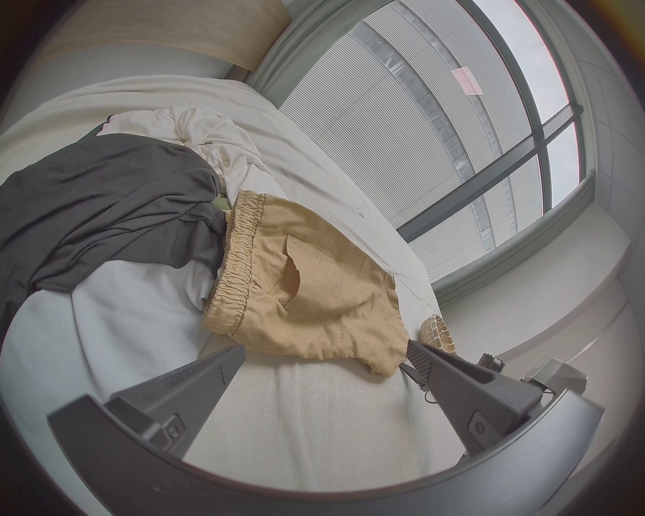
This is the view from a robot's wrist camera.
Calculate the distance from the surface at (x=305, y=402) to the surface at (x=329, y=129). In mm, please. 1286
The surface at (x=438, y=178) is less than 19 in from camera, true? no
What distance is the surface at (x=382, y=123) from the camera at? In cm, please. 91.2
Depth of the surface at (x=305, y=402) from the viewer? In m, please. 0.178
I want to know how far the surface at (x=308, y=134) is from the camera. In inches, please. 38.8
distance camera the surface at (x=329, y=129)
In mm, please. 964
